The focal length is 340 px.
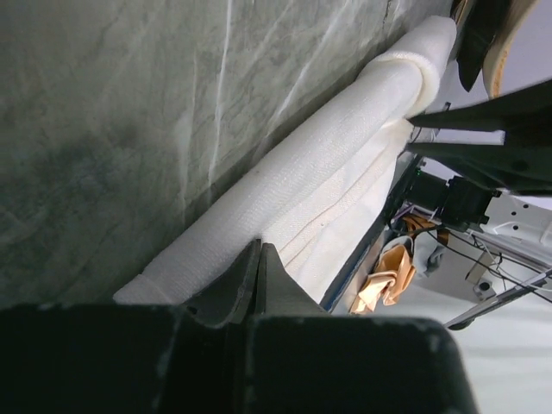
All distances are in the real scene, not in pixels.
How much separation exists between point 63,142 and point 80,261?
29 millimetres

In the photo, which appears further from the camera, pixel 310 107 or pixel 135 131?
pixel 310 107

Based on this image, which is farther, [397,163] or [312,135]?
[397,163]

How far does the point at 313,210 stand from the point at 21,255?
0.131 m

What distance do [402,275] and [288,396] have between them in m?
0.956

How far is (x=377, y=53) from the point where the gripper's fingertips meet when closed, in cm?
13.2

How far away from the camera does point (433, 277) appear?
106.4 cm

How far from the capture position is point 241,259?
0.385 ft

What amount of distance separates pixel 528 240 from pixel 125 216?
1.985ft

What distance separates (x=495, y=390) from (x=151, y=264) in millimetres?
1212

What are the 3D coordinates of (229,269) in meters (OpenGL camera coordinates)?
(-0.014, -0.019, -0.107)

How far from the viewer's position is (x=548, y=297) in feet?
2.629

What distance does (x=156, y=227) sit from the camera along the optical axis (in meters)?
0.094

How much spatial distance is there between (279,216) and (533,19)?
766 millimetres

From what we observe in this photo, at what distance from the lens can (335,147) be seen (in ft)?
0.468

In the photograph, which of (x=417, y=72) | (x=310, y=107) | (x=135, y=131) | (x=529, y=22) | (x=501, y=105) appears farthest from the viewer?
(x=529, y=22)

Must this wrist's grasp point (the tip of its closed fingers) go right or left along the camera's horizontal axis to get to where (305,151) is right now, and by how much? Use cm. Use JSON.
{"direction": "right", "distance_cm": 1.8}

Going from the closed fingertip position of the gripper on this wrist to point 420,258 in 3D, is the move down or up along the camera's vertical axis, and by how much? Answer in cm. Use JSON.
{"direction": "down", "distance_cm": 12.3}

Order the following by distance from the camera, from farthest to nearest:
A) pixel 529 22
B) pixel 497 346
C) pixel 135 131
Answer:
pixel 497 346 > pixel 529 22 > pixel 135 131

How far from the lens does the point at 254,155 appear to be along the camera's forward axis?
12.4 centimetres

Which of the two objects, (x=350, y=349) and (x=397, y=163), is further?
(x=397, y=163)

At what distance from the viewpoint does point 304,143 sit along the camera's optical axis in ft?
0.437

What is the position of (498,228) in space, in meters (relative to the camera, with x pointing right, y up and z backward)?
(0.354, -0.030, -0.531)

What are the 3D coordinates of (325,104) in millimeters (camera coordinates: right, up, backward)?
(23, 47, -152)

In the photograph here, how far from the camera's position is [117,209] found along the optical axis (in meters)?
0.080

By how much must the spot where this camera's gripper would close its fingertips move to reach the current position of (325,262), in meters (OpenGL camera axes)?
(0.042, -0.020, -0.091)

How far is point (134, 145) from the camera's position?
0.076m
